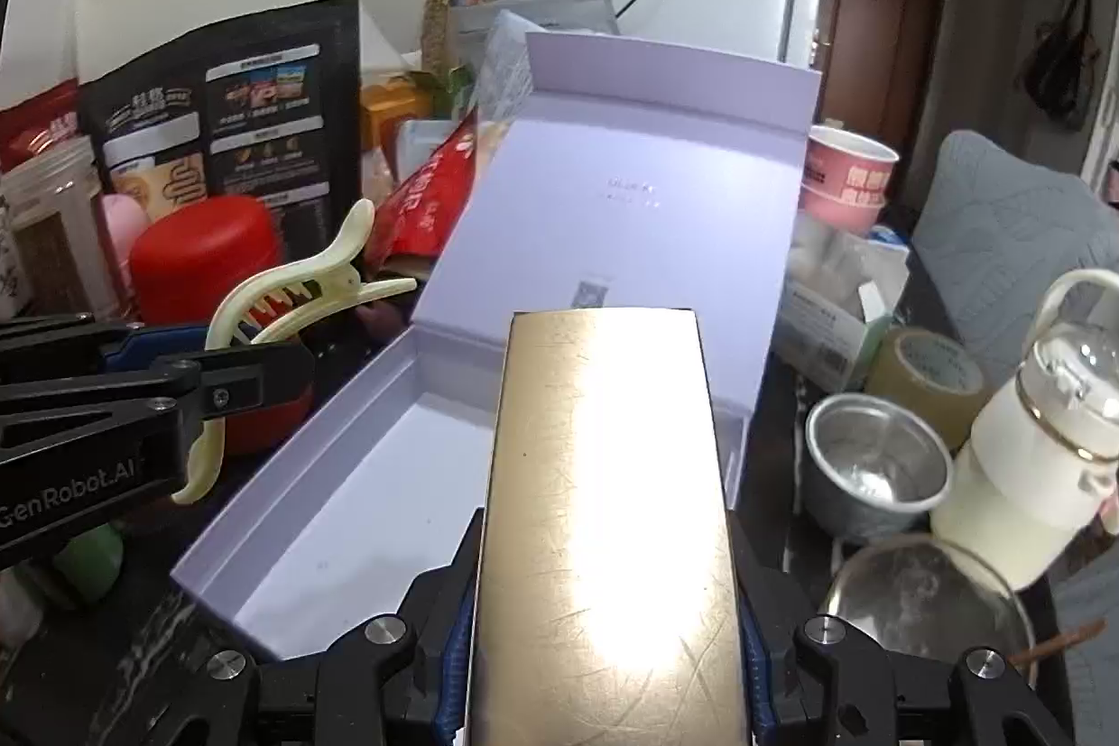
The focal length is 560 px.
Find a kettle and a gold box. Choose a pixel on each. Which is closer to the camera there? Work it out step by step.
Kettle: pixel (1035, 470), depth ≈ 21.7 cm
Gold box: pixel (605, 633), depth ≈ 8.7 cm
Compare the depths: 8.7 < 21.7
Answer: gold box
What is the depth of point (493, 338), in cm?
33.4
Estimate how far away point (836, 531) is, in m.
0.29
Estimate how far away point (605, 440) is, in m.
0.11
